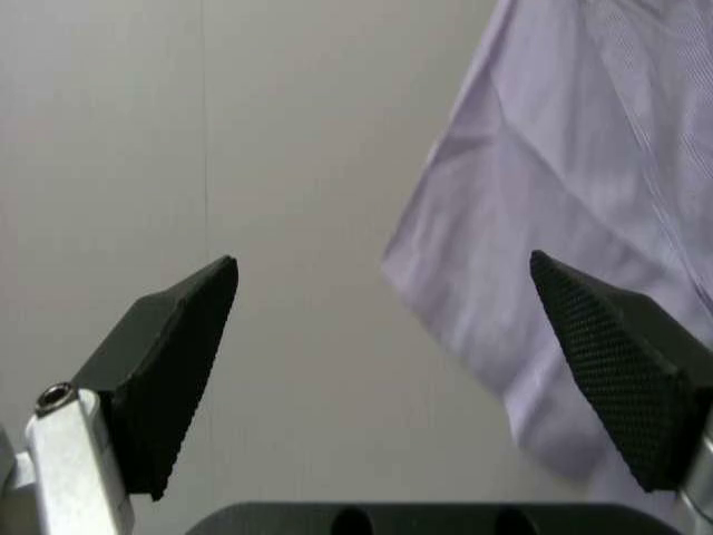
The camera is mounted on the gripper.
**Question:** How far is pixel (520, 173) from me, looking through this camera? A rough figure will do.
**Answer:** I'd estimate 22 in.

**Question:** How far is pixel (563, 387) from me, looking through this camera? A rough figure will do.
**Answer:** I'd estimate 20 in.

**Question:** How far is pixel (556, 448) from me, looking through this camera? A rough figure will do.
**Answer:** I'd estimate 20 in.

